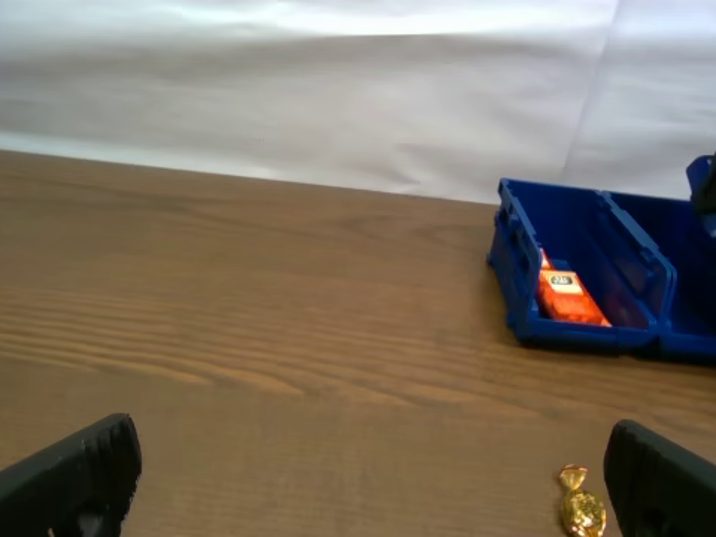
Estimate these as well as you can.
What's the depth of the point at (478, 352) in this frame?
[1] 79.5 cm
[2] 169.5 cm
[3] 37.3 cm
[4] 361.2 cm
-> 3
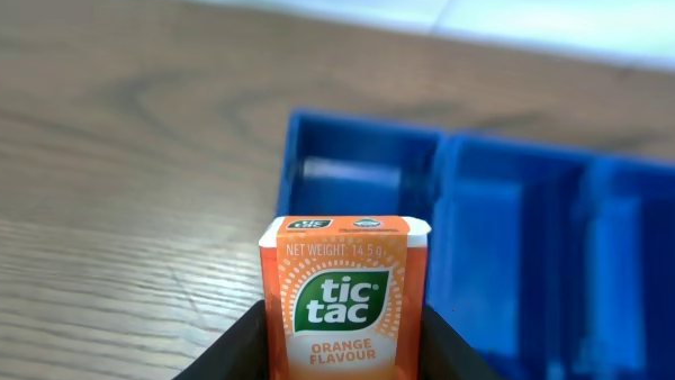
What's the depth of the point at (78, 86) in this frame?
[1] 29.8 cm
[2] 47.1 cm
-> 1
